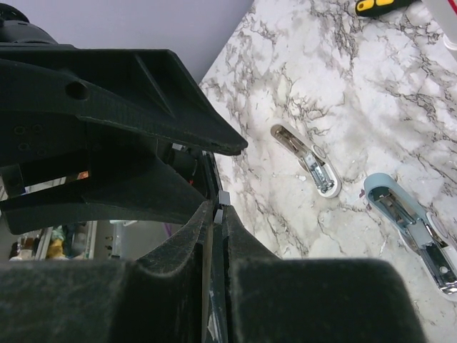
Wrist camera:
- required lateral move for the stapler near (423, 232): right
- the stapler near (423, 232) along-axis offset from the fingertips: 2.6 cm
